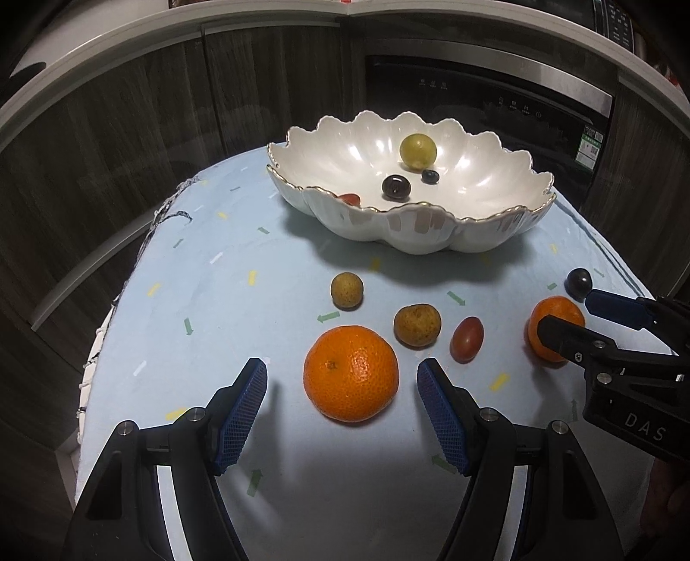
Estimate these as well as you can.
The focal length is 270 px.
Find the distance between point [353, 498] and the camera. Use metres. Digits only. 0.099
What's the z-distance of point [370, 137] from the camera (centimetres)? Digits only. 31.4
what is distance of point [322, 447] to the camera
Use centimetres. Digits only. 11.8
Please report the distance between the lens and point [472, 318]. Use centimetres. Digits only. 14.9
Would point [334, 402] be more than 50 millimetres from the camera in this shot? Yes.
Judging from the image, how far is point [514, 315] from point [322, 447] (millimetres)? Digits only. 156
